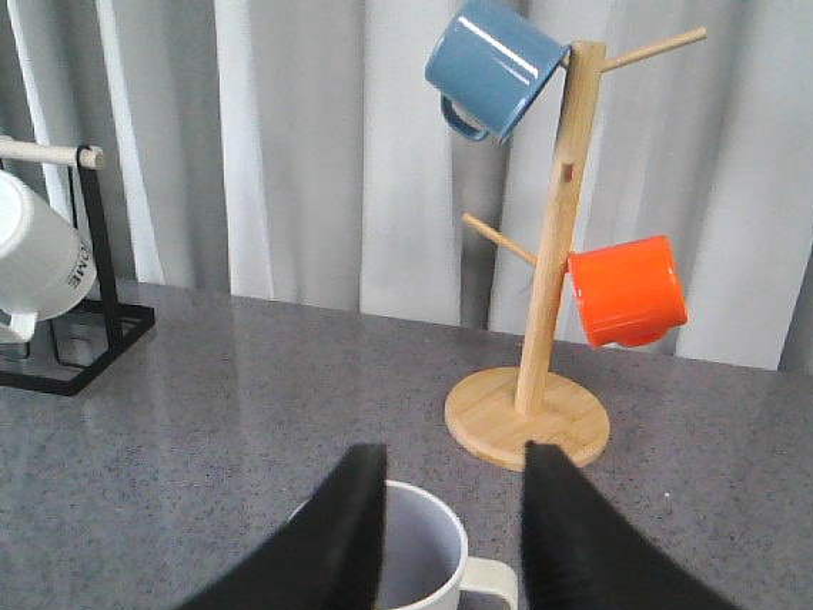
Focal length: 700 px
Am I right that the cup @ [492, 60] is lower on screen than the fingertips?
no
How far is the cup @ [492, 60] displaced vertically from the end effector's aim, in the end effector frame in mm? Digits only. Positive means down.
-71
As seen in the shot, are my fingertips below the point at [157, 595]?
no
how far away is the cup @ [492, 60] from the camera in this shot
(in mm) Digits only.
430
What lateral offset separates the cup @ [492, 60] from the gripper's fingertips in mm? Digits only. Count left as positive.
-19
